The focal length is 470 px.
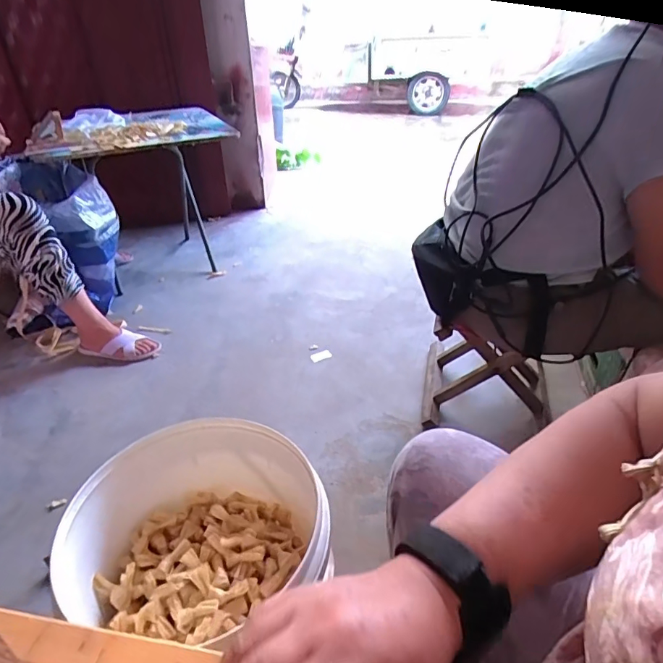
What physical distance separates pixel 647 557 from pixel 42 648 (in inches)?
14.61

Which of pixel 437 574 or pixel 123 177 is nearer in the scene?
pixel 437 574

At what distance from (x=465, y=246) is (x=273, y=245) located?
3.472ft

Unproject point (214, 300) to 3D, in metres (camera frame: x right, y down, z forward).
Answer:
(-0.380, -0.102, 1.514)

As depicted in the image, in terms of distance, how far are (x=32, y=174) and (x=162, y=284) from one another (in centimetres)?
47.9

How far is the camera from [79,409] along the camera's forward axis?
1105 mm

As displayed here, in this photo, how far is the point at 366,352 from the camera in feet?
4.219

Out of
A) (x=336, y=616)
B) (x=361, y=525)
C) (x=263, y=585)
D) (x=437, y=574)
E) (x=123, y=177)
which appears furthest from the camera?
(x=123, y=177)

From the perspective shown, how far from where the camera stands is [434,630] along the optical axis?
9.71 inches

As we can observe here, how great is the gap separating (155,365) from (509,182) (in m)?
0.948

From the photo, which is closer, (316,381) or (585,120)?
(585,120)

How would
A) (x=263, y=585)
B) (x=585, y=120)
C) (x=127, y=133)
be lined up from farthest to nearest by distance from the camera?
(x=127, y=133), (x=585, y=120), (x=263, y=585)

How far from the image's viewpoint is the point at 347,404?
1141 mm

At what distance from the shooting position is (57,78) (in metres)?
1.616

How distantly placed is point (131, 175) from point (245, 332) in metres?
0.795

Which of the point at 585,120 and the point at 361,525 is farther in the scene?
the point at 361,525

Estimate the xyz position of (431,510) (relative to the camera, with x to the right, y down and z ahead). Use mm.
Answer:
(92, 166, 431)

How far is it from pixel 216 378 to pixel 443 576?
0.996 m

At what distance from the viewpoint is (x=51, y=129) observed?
1299 millimetres

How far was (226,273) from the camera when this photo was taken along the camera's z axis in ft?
5.417

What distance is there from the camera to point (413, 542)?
0.291 metres

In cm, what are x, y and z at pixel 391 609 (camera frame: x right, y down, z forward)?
(3.2, 14.8, 24.8)

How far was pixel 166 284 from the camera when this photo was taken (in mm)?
1605
